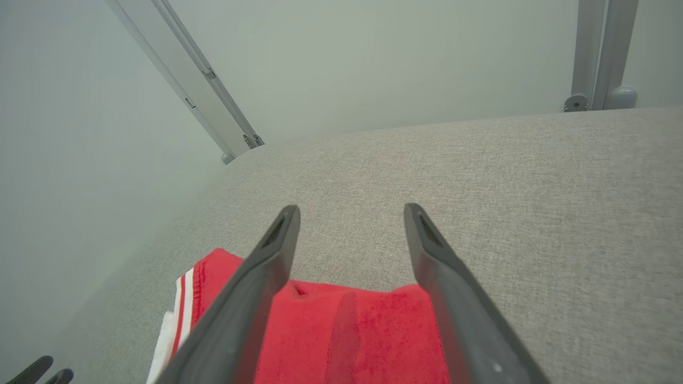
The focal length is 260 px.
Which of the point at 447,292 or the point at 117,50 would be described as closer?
the point at 447,292

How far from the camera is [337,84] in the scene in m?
0.70

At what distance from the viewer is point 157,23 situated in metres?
0.79

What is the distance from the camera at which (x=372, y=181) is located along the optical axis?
0.932ft

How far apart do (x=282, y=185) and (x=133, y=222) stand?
64.7cm

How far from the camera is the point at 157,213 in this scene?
79.8 centimetres

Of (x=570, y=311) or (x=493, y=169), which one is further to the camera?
(x=493, y=169)

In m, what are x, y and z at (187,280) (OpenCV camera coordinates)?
(-0.129, 0.077, 0.219)

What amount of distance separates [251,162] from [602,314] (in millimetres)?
487

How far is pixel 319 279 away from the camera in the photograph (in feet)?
0.70

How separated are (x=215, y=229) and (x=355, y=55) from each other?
50.3 cm

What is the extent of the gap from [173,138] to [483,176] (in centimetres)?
91.6

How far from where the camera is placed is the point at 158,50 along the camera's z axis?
79.5 centimetres

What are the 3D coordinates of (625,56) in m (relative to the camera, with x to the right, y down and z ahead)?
(0.466, -0.217, 0.403)

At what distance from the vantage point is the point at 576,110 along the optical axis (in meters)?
0.48

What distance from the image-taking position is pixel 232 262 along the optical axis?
0.23 metres

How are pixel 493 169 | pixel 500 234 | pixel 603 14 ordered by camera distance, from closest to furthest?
1. pixel 500 234
2. pixel 493 169
3. pixel 603 14

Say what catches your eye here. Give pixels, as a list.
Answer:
- garment [347, 331]
